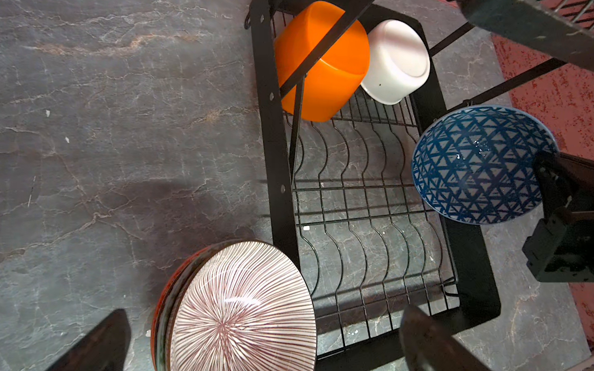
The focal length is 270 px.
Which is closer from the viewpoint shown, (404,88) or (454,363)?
(454,363)

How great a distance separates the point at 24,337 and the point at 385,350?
31.6cm

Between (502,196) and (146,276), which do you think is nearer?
(146,276)

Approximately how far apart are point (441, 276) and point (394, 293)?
9.2 cm

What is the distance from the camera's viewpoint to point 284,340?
22.3 centimetres

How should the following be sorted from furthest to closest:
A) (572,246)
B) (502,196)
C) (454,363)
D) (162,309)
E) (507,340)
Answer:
(507,340)
(502,196)
(572,246)
(162,309)
(454,363)

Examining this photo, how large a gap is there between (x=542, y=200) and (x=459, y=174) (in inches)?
2.71

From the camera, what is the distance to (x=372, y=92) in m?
0.405

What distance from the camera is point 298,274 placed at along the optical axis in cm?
22.3

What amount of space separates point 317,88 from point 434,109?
229mm

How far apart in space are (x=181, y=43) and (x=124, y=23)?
0.062m

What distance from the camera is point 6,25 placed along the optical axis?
0.218 metres

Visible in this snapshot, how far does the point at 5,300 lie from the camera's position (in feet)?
0.621

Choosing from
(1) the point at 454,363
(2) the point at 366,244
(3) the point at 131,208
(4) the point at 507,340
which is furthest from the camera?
(4) the point at 507,340

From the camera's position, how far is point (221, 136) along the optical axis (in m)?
0.308

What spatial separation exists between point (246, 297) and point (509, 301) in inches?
19.39

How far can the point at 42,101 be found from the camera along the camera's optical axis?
223 millimetres

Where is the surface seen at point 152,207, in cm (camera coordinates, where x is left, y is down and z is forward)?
(14.3, 2.0, 25.5)

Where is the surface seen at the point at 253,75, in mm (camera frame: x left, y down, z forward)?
(58, -136, 348)

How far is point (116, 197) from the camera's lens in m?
0.240

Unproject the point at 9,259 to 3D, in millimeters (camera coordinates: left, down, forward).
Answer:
(228, 55, 194)

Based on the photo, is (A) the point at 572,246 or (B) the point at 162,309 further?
(A) the point at 572,246

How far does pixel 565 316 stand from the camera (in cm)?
58.6
